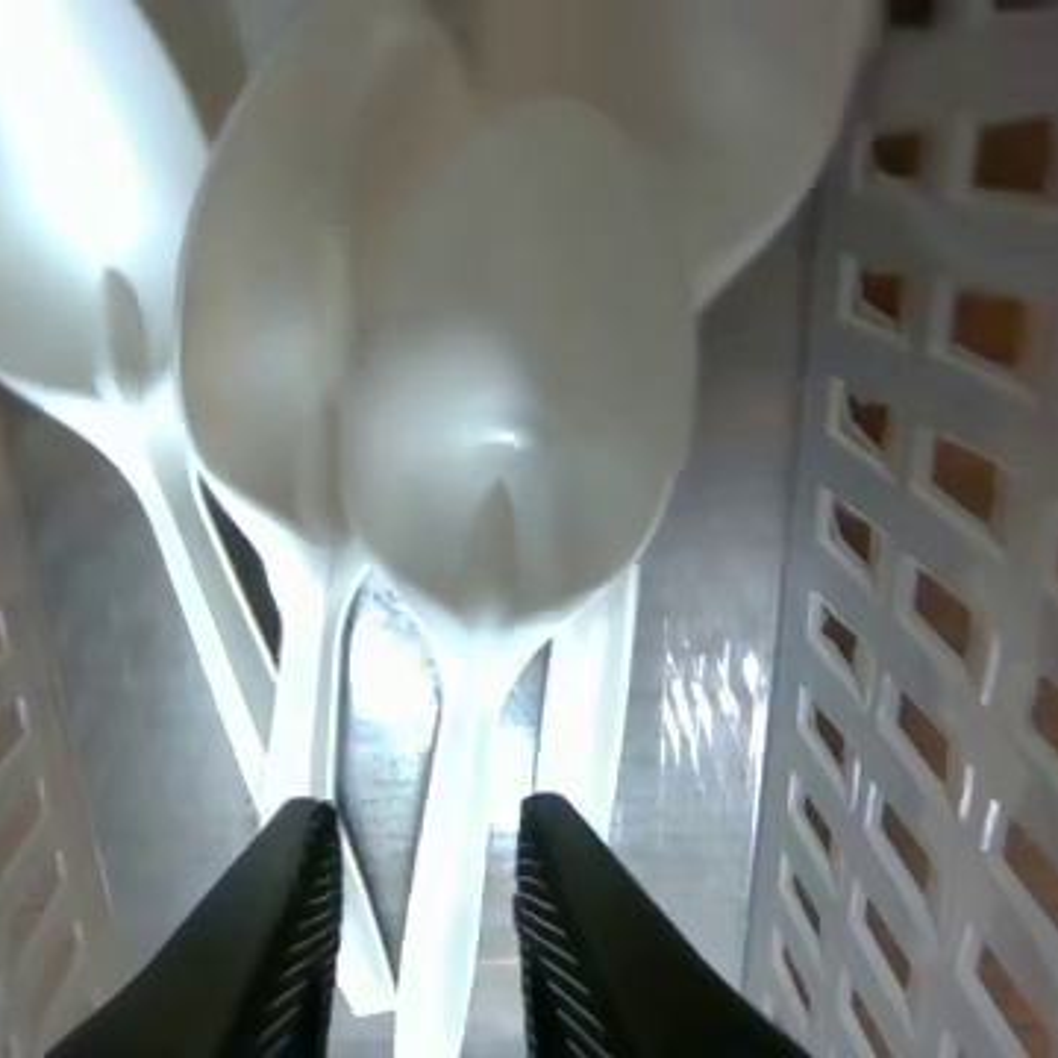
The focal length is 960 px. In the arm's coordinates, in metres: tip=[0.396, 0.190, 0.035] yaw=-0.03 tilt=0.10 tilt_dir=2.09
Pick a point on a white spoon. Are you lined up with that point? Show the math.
White spoon: at (495, 415)
Where the gripper would land: (429, 664)
Error right in the picture ≈ 0.008 m
Error up in the picture ≈ 0.042 m
Picture right, in the arm's axes = (cos(yaw), sin(yaw)) = (cos(-0.03), sin(-0.03)) = (1.000, -0.030)
Picture up, in the arm's axes = (-sin(yaw), cos(yaw)) = (0.030, 1.000)
Move = error right × picture right + error up × picture up = 0.008 × (1.000, -0.030) + 0.042 × (0.030, 1.000) = (0.009, 0.042) m
Target = tip + move = (0.396, 0.190) + (0.009, 0.042) = (0.405, 0.232) m
Distance to move = √(0.009² + 0.042²) = 0.043 m
Lined up (within 0.02 m)? 0.043 ≥ 0.02, so no
